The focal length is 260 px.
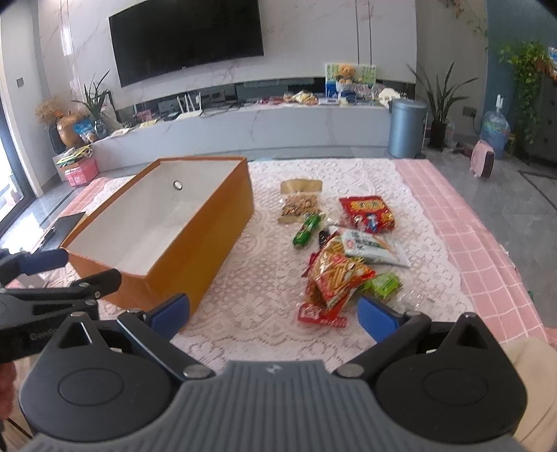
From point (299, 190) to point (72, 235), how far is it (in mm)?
431

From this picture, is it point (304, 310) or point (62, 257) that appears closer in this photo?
point (62, 257)

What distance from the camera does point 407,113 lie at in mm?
1370

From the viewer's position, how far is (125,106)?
183.2cm

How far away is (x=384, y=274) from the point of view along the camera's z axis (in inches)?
12.11

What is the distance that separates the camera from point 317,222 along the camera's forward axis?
450 millimetres

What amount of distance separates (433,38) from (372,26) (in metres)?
0.532

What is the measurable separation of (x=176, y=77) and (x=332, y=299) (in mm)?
2074

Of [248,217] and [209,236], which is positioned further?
[248,217]

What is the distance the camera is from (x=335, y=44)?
1480 mm

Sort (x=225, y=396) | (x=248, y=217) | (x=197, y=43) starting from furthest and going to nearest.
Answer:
(x=197, y=43), (x=248, y=217), (x=225, y=396)

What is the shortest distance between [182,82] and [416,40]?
1.861 meters

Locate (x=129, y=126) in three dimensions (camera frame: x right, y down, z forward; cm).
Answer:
(-123.6, -92.4, 184.9)

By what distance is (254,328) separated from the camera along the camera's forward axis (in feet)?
1.050

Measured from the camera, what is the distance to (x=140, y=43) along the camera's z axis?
4.545ft

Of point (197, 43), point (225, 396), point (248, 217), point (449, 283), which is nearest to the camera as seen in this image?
point (225, 396)

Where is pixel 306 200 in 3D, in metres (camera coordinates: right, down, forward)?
(0.060, -0.064, 0.492)

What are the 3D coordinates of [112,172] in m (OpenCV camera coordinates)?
(-1.380, -0.527, 1.886)

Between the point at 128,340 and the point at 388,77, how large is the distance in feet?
7.113

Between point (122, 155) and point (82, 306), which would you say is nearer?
point (82, 306)

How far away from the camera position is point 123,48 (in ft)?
4.572

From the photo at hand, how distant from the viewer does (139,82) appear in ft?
5.501

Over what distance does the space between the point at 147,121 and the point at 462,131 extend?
9.116ft
